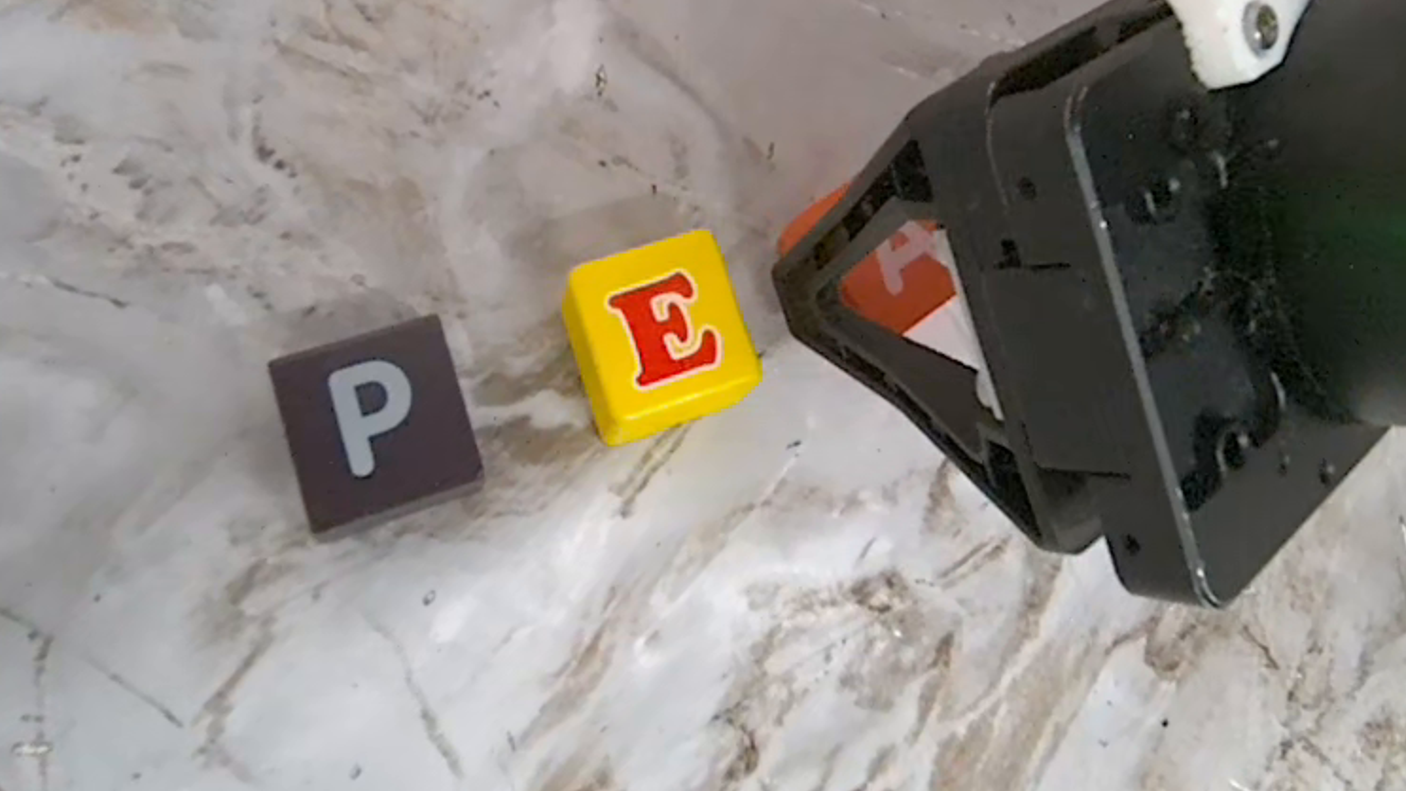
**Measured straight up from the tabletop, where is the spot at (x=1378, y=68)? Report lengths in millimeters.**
It's 127 mm up.

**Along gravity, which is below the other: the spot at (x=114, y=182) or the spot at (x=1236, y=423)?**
The spot at (x=114, y=182) is lower.

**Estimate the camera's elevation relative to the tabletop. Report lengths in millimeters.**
The camera is at 239 mm.

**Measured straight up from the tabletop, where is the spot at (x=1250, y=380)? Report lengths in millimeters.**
Its height is 101 mm.

